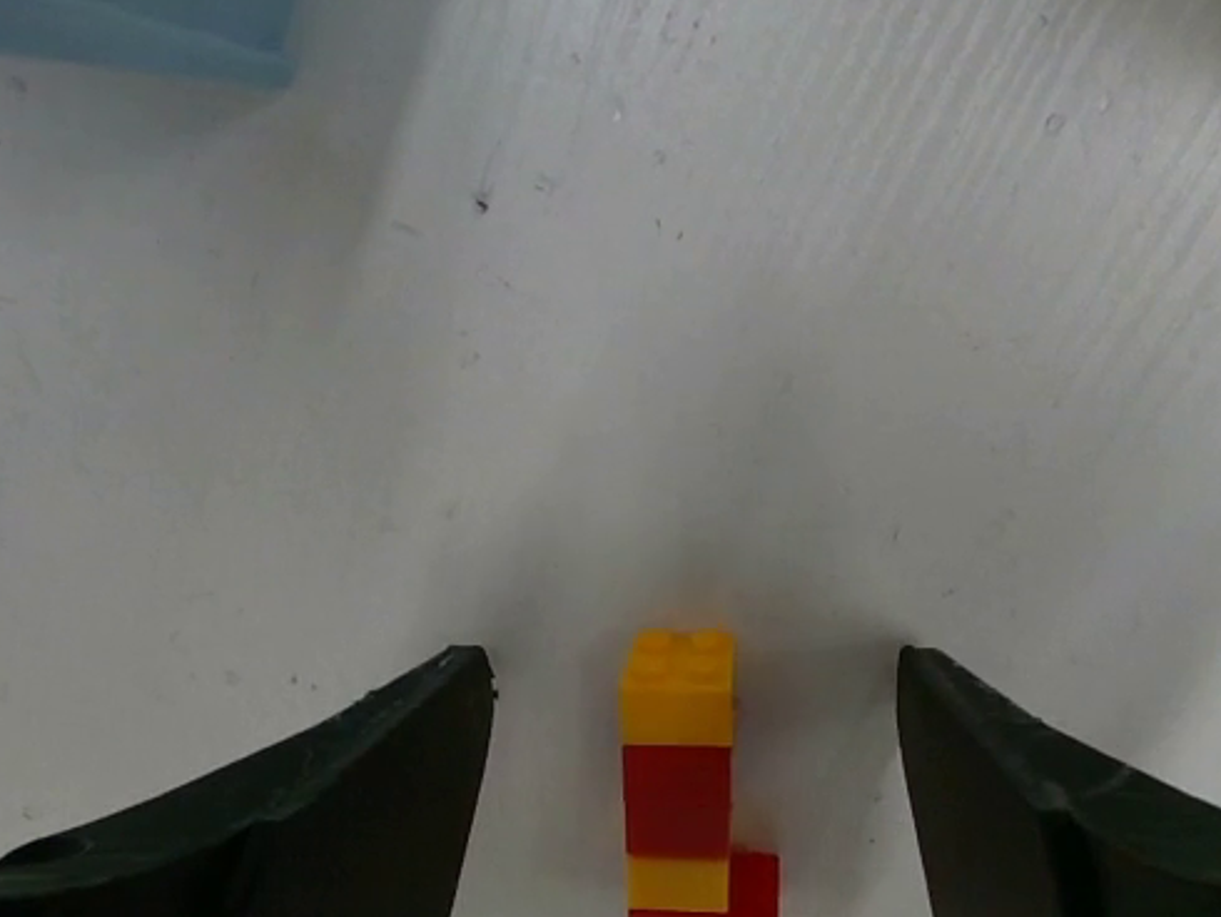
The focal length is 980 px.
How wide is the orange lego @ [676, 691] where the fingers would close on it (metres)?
0.016m
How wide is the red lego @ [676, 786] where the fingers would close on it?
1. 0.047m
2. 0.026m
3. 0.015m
3
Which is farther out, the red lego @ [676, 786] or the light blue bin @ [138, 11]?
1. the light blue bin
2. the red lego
2
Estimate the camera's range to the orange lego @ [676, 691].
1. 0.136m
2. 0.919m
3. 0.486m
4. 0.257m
1
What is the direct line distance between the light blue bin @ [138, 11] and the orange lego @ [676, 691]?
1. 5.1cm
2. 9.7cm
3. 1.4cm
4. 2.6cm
2
